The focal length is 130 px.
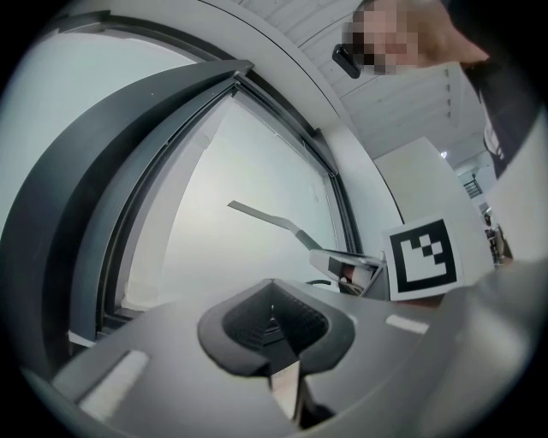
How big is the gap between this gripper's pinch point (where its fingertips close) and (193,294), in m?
0.160

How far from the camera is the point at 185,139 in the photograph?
23.1 centimetres

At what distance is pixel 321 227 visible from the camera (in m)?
0.579

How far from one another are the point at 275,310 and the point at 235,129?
1.608 ft

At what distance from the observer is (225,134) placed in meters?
0.334

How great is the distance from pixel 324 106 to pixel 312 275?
4.748ft

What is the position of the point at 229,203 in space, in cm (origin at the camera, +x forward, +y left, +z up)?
(27.7, 9.9, 3.6)

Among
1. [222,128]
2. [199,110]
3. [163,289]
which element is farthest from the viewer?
[222,128]

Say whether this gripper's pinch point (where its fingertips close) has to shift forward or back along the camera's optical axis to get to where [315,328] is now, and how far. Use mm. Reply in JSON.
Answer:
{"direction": "back", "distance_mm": 50}

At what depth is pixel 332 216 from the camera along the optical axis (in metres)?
0.725

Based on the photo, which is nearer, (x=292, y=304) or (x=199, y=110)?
(x=292, y=304)

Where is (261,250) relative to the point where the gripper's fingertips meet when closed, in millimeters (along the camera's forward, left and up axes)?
(184, 38, -19)

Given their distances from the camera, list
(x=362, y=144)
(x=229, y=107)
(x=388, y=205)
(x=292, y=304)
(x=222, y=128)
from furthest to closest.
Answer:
(x=362, y=144) > (x=388, y=205) > (x=229, y=107) > (x=222, y=128) > (x=292, y=304)

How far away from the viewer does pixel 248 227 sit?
0.954 ft

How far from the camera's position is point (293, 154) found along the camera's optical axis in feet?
2.105

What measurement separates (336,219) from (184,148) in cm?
74.5

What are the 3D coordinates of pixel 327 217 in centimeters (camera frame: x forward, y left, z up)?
(67.9, -29.0, 0.9)

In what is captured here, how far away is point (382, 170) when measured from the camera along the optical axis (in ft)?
2.114

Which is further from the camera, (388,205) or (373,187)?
(373,187)

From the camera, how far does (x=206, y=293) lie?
7.13 inches

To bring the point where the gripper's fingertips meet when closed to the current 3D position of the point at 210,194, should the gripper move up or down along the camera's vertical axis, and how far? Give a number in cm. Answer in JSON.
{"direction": "up", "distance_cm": 10.4}

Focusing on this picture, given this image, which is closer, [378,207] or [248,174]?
[248,174]

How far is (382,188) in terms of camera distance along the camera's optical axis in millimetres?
620

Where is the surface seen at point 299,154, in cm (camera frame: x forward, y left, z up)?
(69.8, -14.3, 37.8)

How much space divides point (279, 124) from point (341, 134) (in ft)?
2.548

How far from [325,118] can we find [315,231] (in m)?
1.266

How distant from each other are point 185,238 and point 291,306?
0.641 ft
